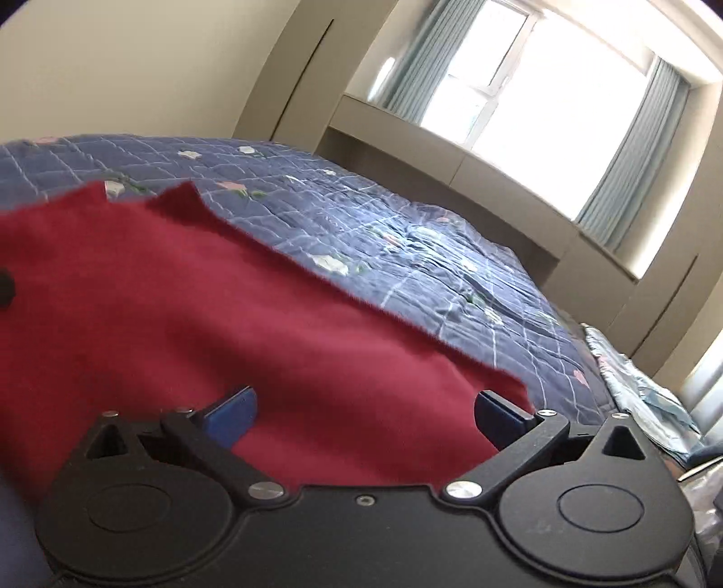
Distance between the point at column 302, row 34 and the point at column 325, row 212 please
(in centimetres)
Answer:
About 162.8 cm apart.
Report the depth value at the point at column 276, row 328. (in centimetres)
Answer:
The camera is 20.5 cm from the point at column 276, row 328.
Give me the depth of the point at column 501, row 248. (in centimetres)
Answer:
Roughly 108.9 cm.
Determine whether the point at column 527, row 235 is positioned at a distance of less than 350 cm from the camera. Return a boolean.
Answer:
true
Find the depth of the point at column 325, row 212. (in centimetres)
Answer:
Approximately 56.6 cm.
I'd like the distance from the camera to the point at column 148, row 203. (in centimetres)
Answer:
Approximately 26.3 cm.
Say which is nearer to the lens: the point at column 302, row 34 or the point at column 184, row 96.
Answer:
The point at column 184, row 96, by the look of it.
